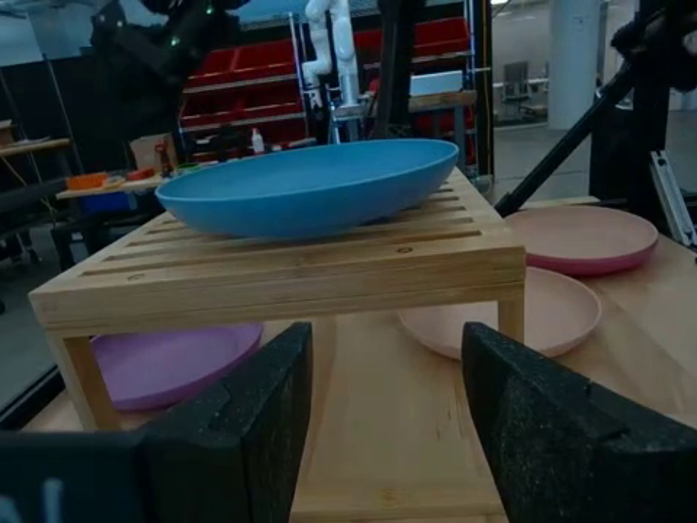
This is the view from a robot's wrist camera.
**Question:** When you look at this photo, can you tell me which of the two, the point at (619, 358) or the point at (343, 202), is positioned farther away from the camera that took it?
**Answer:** The point at (619, 358)

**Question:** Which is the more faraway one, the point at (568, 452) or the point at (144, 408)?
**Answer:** The point at (144, 408)

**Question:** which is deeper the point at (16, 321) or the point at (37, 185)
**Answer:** The point at (37, 185)

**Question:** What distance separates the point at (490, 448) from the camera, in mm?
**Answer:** 90 mm

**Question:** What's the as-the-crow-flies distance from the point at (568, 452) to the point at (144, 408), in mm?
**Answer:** 430 mm

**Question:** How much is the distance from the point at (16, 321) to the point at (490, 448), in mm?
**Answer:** 3894 mm

